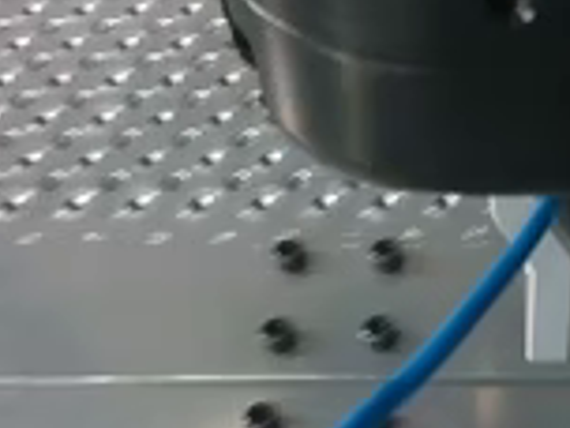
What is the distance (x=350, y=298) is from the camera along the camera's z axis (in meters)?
0.345

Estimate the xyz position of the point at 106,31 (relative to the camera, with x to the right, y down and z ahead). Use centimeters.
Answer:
(-6.5, -6.8, 45.4)

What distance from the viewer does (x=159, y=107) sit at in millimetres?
417

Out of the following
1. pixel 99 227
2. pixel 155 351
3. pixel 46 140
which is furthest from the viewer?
pixel 46 140

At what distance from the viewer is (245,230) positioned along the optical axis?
0.371 metres

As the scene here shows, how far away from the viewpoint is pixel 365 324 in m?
0.331

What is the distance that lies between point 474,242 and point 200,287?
0.279 ft

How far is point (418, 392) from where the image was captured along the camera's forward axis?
1.045ft

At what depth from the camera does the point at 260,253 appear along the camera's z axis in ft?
1.191

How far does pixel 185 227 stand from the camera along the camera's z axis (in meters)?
0.375

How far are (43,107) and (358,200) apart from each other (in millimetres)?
123

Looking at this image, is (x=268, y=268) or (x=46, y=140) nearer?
(x=268, y=268)

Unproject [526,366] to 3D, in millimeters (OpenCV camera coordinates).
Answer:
(68, 43, 318)

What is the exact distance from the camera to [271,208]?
0.376 metres

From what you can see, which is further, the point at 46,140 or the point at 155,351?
the point at 46,140

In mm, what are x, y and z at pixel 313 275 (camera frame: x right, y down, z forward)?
(8, 19, 353)

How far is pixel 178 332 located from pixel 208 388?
0.024 metres

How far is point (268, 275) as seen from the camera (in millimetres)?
356

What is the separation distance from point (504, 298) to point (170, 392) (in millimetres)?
100

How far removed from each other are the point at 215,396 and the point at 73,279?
0.218 feet

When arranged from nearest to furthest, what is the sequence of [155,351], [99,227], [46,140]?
[155,351] → [99,227] → [46,140]

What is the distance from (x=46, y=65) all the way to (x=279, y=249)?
13.3cm
